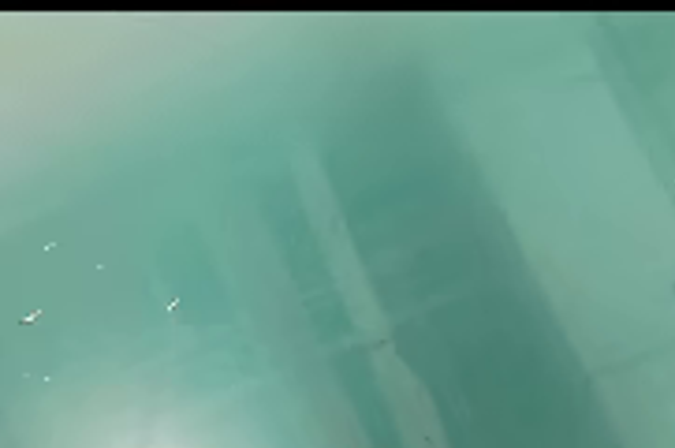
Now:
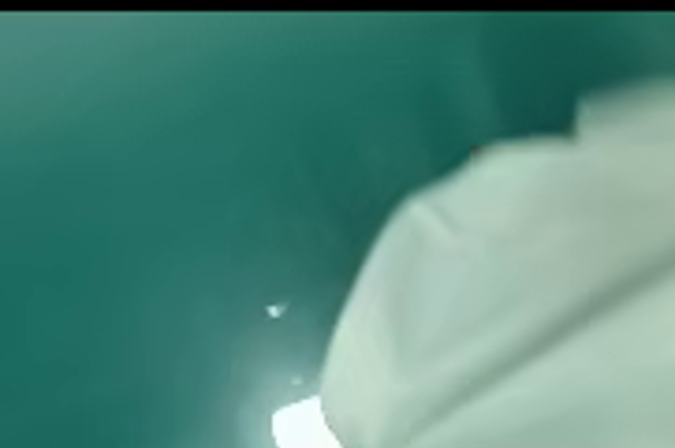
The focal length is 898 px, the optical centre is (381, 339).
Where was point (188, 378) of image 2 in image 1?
out of view
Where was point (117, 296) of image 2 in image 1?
out of view
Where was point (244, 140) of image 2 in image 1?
out of view
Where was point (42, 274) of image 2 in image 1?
out of view
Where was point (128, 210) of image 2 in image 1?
out of view
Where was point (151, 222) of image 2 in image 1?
out of view
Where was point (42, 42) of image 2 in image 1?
out of view
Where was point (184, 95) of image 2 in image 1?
out of view
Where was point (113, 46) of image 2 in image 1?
out of view
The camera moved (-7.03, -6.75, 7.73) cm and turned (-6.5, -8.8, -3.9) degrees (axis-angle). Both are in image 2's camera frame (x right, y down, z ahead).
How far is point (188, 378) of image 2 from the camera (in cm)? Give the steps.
Match in image 1: out of view, so can't triangulate
Estimated depth ~ 42.9 cm
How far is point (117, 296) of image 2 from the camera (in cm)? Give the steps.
Match in image 1: out of view, so can't triangulate
Estimated depth ~ 44.0 cm
